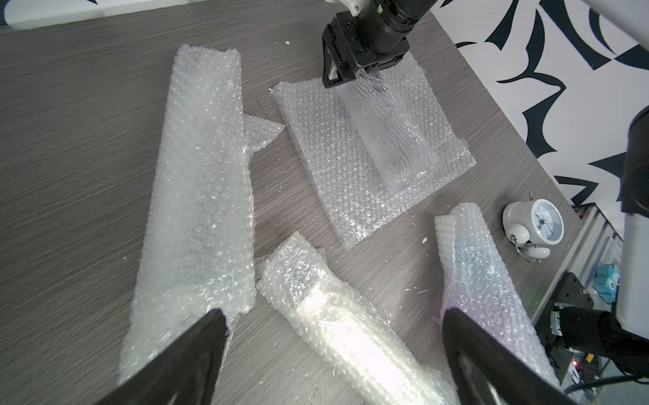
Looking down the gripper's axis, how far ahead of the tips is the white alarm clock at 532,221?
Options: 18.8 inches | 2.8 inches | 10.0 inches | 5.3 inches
10.0 inches
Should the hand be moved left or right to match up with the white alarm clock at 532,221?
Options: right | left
right
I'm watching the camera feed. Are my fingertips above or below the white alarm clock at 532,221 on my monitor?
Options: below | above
below
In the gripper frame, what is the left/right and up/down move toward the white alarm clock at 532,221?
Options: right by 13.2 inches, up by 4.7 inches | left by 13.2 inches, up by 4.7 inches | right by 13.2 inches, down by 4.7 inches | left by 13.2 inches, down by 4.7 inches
right by 13.2 inches, down by 4.7 inches
